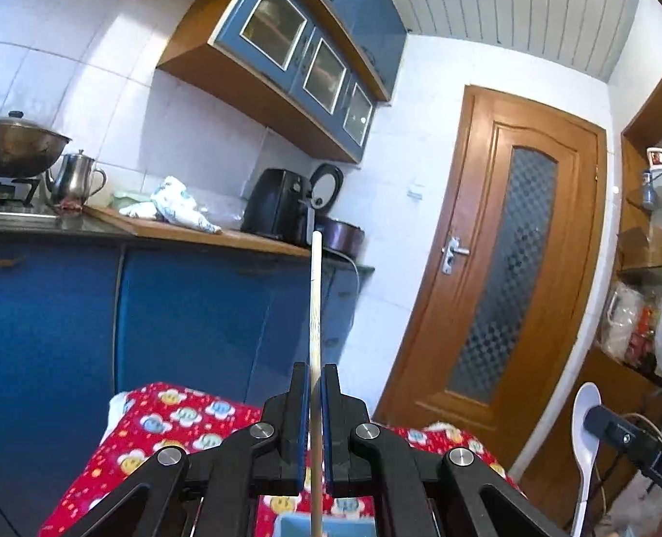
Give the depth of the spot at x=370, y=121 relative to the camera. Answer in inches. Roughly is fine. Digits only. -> 61
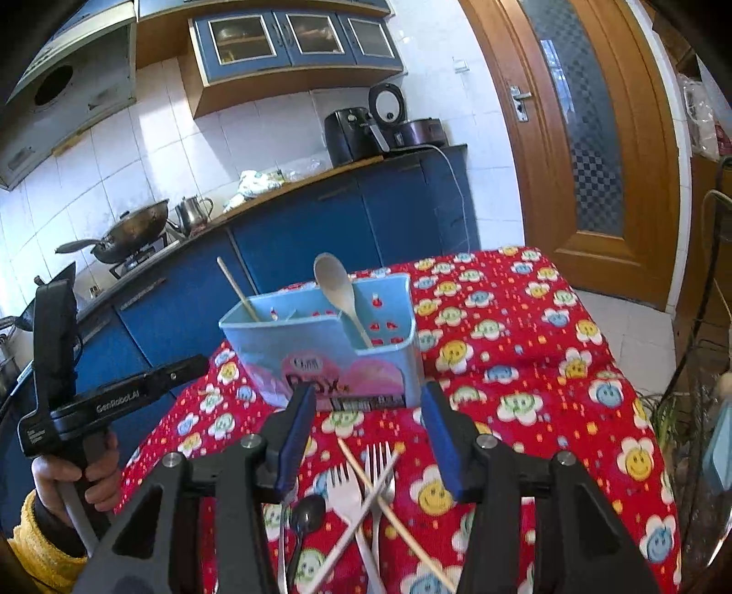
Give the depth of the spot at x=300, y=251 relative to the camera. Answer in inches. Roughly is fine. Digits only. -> 32
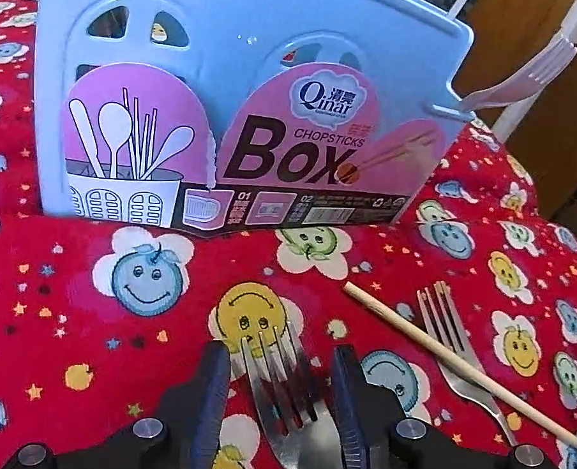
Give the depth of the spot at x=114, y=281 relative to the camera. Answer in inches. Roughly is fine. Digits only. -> 5
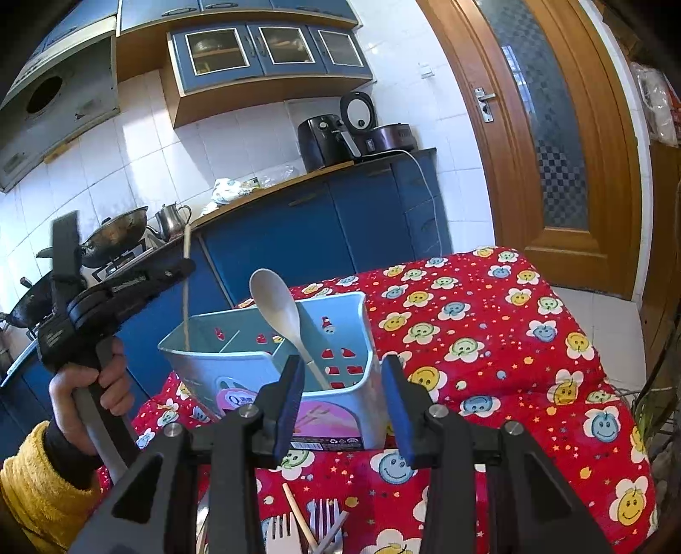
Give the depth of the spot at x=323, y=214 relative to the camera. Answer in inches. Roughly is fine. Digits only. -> 34
